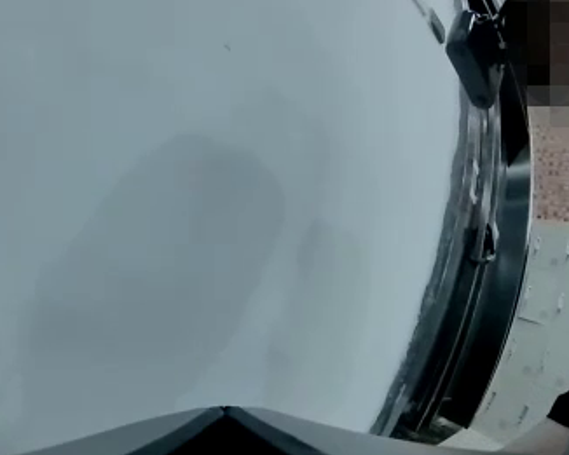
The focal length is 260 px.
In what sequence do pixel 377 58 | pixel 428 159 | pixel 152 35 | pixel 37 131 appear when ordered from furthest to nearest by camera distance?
1. pixel 428 159
2. pixel 377 58
3. pixel 152 35
4. pixel 37 131

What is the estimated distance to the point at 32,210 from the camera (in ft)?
0.553

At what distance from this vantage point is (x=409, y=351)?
0.587m

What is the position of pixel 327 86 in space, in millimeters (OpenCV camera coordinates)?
(69, -213, 387)

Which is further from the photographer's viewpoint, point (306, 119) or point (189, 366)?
point (306, 119)

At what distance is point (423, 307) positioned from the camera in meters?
0.603

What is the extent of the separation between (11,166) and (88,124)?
81 mm

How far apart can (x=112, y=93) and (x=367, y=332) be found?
0.525 metres

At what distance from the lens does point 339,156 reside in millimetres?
401

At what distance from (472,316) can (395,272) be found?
44.63 inches

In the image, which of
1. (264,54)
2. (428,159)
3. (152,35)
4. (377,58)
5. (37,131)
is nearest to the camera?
(37,131)

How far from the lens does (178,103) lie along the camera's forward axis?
254 millimetres

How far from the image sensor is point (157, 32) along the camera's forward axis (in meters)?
0.236

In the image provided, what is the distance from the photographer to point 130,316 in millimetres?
225

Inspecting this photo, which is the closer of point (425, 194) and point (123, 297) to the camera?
point (123, 297)

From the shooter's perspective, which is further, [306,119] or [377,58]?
[377,58]

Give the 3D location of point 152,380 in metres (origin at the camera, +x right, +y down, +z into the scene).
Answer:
(-0.142, 0.170, 0.236)

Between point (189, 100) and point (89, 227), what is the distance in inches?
6.63

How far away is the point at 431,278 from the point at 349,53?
0.514 m

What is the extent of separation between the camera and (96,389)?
7.74 inches

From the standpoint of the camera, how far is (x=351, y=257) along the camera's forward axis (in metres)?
0.425

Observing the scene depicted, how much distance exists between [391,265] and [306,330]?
22.8cm

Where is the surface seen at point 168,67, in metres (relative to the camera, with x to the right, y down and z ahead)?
(-0.115, -0.176, 0.245)
